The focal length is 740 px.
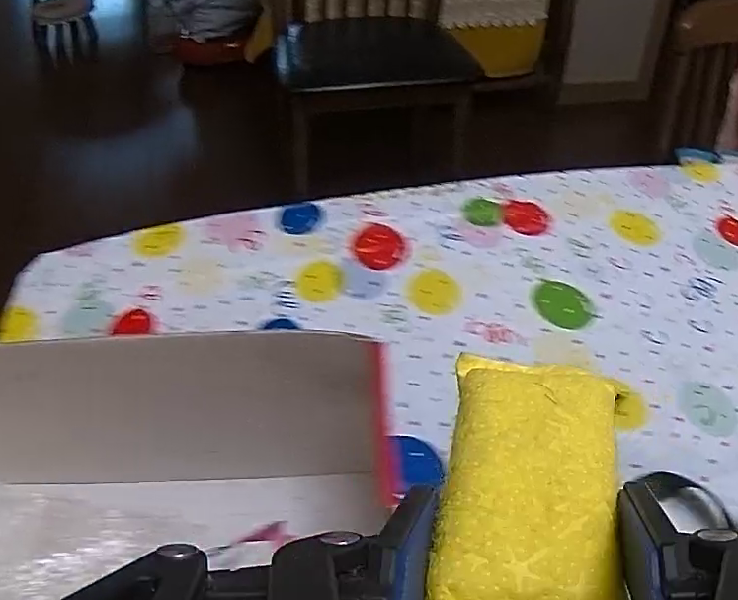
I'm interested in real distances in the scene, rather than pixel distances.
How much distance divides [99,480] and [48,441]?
40mm

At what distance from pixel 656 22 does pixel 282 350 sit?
2.237 metres

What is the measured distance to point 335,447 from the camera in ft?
1.304

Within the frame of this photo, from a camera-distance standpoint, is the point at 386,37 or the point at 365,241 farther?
the point at 386,37

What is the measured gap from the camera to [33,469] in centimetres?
39.7

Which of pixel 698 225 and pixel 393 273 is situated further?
pixel 698 225

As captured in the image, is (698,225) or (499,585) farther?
(698,225)

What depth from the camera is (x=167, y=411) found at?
37.5cm

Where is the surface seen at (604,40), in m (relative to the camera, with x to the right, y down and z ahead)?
(0.709, -0.828, 2.152)

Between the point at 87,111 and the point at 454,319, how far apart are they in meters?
2.154

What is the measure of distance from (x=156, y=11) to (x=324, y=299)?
2.345 metres

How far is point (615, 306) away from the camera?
0.521 meters

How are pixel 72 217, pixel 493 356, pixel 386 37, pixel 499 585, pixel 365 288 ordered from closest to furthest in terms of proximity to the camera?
pixel 499 585 < pixel 493 356 < pixel 365 288 < pixel 386 37 < pixel 72 217

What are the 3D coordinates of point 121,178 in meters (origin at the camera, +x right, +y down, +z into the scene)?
(-0.707, -0.337, 1.993)

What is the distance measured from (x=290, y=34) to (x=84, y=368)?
4.811 ft

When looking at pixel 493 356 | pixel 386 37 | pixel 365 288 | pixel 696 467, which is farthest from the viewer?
pixel 386 37

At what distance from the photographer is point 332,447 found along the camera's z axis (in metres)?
0.397

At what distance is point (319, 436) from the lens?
1.286 feet

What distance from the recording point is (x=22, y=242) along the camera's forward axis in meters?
1.793

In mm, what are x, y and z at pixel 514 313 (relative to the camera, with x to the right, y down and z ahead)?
(102, 10, 516)

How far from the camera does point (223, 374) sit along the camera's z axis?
0.361m

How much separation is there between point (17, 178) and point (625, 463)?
206.6 cm

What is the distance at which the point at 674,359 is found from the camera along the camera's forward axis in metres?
0.481
